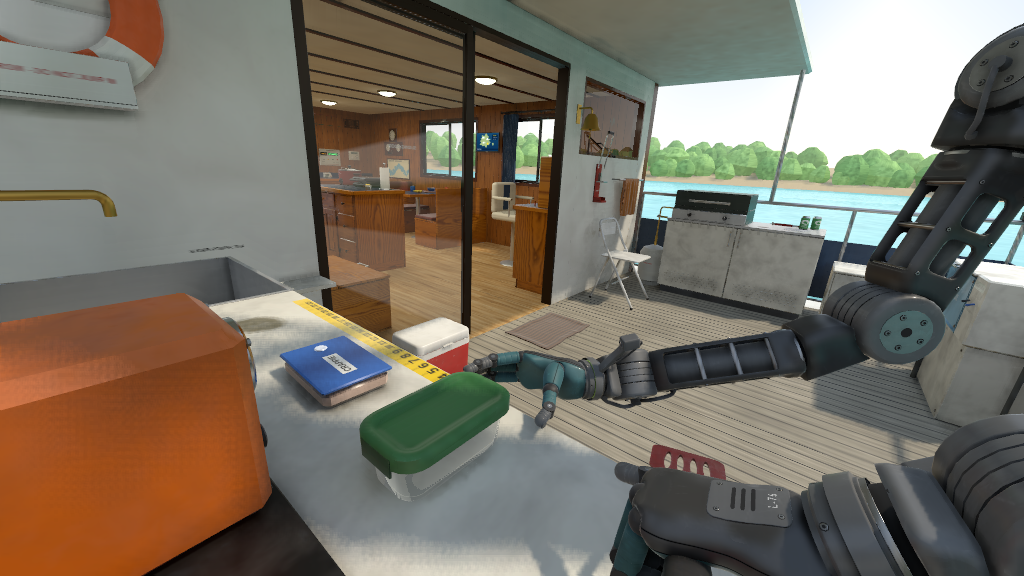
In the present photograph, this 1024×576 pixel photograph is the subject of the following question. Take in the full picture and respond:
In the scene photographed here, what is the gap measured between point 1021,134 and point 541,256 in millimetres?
3381

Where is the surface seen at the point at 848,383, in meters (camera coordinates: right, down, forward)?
(2.162, 0.614, 2.469)

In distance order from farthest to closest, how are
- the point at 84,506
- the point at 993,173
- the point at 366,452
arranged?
the point at 993,173 > the point at 366,452 > the point at 84,506

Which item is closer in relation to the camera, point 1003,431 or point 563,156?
point 1003,431

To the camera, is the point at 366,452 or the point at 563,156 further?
the point at 563,156

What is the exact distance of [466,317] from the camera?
9.031 feet

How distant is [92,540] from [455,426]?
271 mm

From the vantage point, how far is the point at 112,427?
25.8cm

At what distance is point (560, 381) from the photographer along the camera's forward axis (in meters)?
0.55

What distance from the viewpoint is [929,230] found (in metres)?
0.50

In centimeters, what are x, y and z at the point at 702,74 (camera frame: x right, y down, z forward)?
(193.7, -217.1, 390.8)

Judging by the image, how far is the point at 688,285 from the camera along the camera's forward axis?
3.99 metres

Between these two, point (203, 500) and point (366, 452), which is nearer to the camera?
point (203, 500)

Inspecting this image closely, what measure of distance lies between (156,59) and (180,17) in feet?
0.63

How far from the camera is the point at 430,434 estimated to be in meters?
0.40

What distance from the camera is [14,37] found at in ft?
3.46

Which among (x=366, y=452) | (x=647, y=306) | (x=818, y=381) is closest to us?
(x=366, y=452)

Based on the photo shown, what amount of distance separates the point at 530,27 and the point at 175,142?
2.19 m

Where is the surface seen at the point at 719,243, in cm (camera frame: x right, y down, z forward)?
(201.2, -43.2, 372.6)

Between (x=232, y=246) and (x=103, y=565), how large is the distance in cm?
158.2

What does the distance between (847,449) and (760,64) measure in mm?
3289

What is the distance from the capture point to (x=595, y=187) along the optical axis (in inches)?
147.93

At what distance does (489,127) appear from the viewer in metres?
5.93
